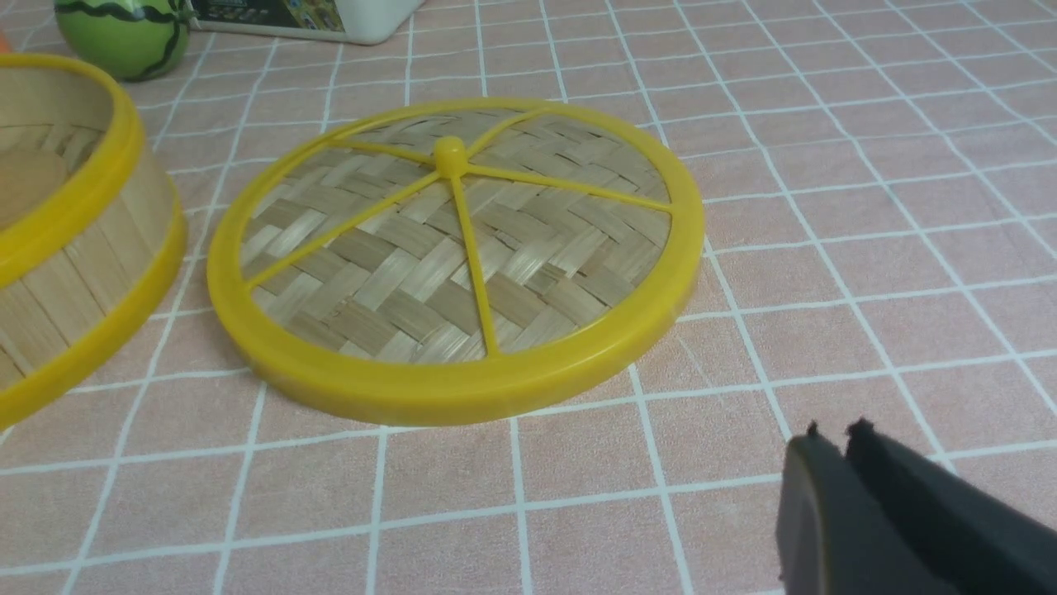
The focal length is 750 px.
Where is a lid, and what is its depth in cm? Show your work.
Location: (453, 255)
Edges: (214, 306), (704, 218)
Size in the image = sqrt((704 - 214)**2 + (306 - 218)**2) = 498 px
Actual size ~ 21.0 cm
Depth = focal length * actual size / size in the image = 750 * 21.0 / 498 = 31.6 cm
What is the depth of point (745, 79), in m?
0.46
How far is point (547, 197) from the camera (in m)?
0.34
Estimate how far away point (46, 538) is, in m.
0.25
